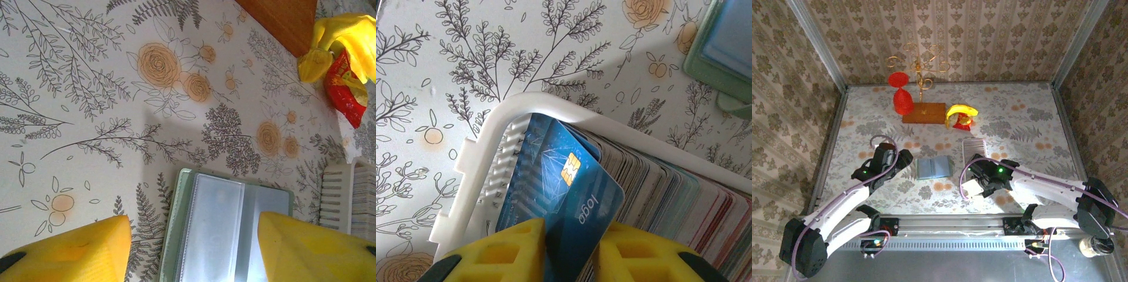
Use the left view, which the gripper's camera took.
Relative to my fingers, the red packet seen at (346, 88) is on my right.
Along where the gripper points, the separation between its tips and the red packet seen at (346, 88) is 24 cm.
